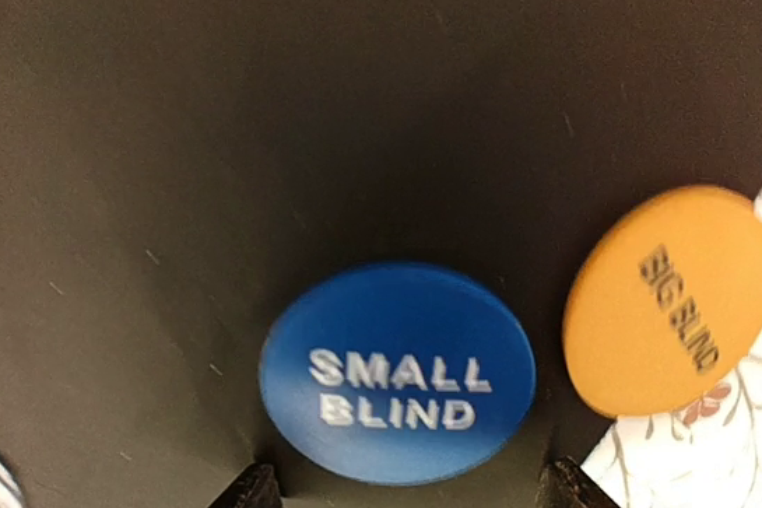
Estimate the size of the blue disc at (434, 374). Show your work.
Actual size ≈ 4.7 cm
Edge pixels: (260, 374), (534, 374)
Apparent size = 534 - 260 = 274 px
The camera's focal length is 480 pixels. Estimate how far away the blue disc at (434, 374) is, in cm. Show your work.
Depth = focal length * actual size / apparent size = 480 * 4.7 / 274 = 8.2 cm
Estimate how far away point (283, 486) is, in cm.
9.3
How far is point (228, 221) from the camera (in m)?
0.07
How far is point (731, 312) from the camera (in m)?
0.08
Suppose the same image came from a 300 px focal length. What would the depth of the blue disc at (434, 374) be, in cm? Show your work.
Depth = focal length * actual size / apparent size = 300 * 4.7 / 274 = 5.1 cm
